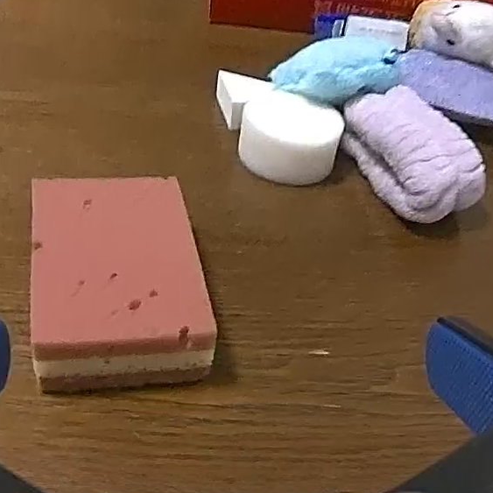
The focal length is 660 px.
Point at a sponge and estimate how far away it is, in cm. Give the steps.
Pixel: (119, 278)
Edges: (30, 286), (207, 283)
Span in the image = sqrt((207 - 30)**2 + (286 - 283)**2) = 177 px
Physical span ~ 7.0 cm
Depth = focal length * physical span / span in the image = 660 * 7.0 / 177 = 26.1 cm
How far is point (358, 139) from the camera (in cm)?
39.0
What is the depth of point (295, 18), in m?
0.555
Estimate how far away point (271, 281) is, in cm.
31.1
